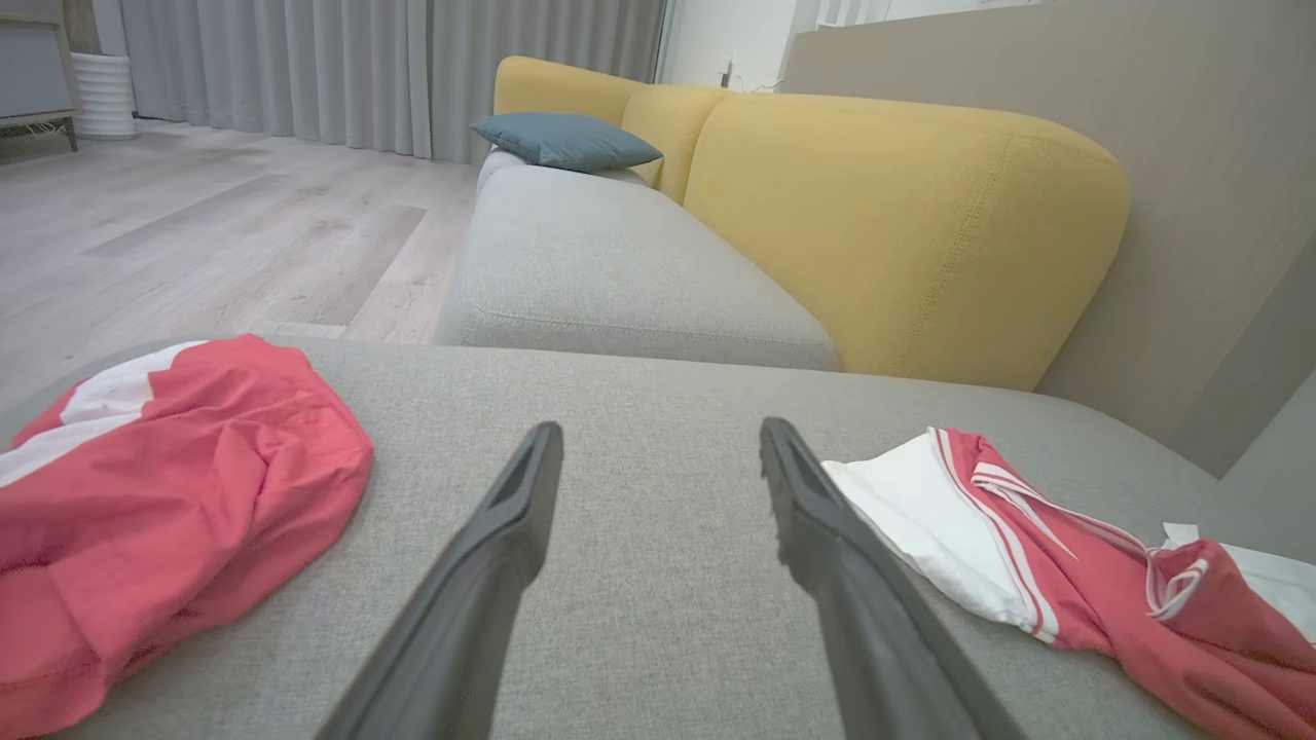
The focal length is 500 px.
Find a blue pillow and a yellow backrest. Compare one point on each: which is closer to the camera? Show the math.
Blue pillow: pixel (555, 140), depth ≈ 154.4 cm
Yellow backrest: pixel (929, 217), depth ≈ 66.1 cm
Depths: 66.1 < 154.4
Closer to the camera: yellow backrest
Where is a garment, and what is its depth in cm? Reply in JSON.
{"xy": [185, 474], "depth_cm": 21.4}
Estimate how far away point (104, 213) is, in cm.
145.3
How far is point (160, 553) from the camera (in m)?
0.163
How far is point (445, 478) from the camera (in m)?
0.275
